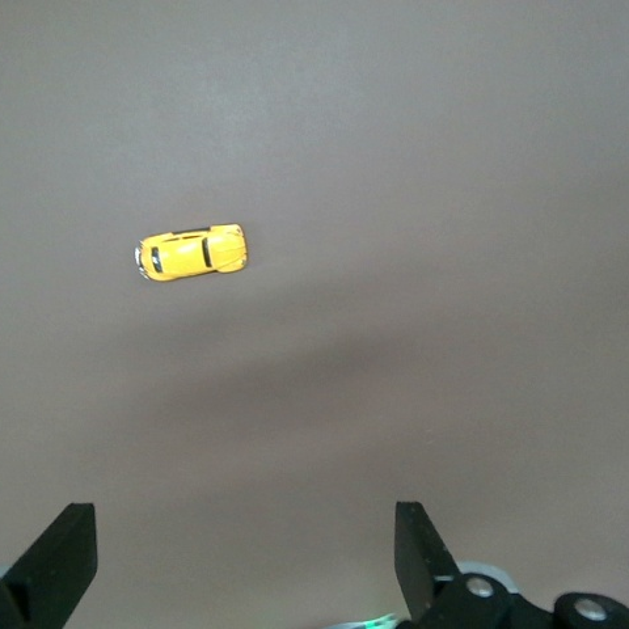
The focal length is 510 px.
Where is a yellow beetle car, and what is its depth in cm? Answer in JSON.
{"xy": [168, 256], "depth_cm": 50.6}
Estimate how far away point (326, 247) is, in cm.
53.6
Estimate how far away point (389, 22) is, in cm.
48.3
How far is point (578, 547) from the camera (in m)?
0.642
